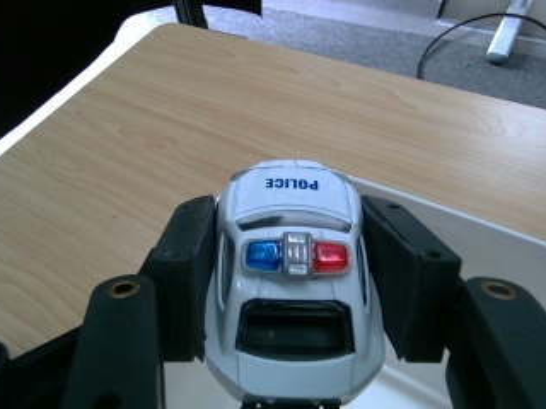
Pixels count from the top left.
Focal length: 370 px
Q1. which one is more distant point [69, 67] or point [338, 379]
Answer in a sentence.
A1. In this photo, of point [69, 67] and point [338, 379], the more distant one is point [69, 67].

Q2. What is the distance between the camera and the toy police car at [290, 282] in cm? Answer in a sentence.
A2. Seen from the camera, the toy police car at [290, 282] lies at a depth of 7.7 centimetres.

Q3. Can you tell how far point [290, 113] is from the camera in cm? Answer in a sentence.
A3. Point [290, 113] is at a depth of 39.5 centimetres.

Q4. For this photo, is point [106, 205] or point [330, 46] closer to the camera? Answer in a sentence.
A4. Comparing point [106, 205] and point [330, 46], the smaller distance from the camera belongs to point [106, 205].

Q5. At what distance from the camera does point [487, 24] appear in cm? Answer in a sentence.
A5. In camera coordinates, point [487, 24] has a depth of 151.2 centimetres.

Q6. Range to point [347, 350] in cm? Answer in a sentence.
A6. The distance from the camera to point [347, 350] is 7.3 centimetres.

